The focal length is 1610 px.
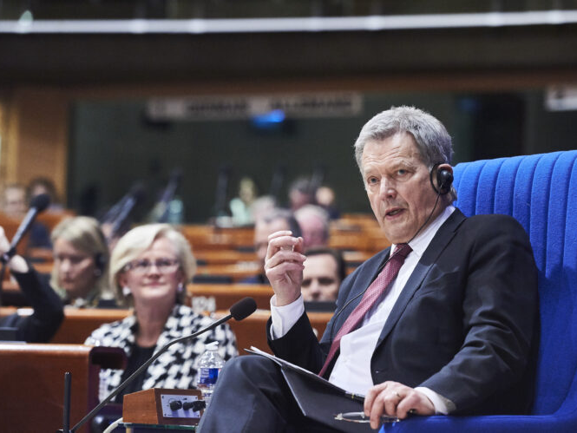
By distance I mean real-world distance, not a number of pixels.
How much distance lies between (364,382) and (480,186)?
71cm

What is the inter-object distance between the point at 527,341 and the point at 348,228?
12566 mm

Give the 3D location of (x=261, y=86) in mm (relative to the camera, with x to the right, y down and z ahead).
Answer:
(-355, -1717, 21186)

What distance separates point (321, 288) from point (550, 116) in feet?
50.8

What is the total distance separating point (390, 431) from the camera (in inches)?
121

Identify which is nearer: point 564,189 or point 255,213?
point 564,189

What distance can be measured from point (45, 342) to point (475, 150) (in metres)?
18.0

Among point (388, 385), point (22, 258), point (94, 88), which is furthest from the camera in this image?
point (94, 88)

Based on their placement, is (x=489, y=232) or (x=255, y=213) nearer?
(x=489, y=232)

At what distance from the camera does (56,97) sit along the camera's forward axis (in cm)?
2211

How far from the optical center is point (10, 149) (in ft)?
74.3

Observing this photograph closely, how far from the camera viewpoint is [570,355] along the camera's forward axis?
3.47 m

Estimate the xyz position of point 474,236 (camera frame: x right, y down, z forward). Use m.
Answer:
(0.43, 0.05, 3.68)

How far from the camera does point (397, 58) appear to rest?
63.9 ft

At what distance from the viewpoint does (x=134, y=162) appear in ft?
85.5

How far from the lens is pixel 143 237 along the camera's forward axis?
19.5 ft

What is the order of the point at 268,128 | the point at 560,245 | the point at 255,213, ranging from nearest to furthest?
1. the point at 560,245
2. the point at 255,213
3. the point at 268,128

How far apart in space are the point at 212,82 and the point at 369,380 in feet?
58.5

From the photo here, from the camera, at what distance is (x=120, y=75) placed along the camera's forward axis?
2038 centimetres

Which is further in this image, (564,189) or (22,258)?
(22,258)

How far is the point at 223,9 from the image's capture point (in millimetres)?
19668

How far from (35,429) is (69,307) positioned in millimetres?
2483

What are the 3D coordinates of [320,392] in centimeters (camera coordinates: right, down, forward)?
(7, 38, 343)
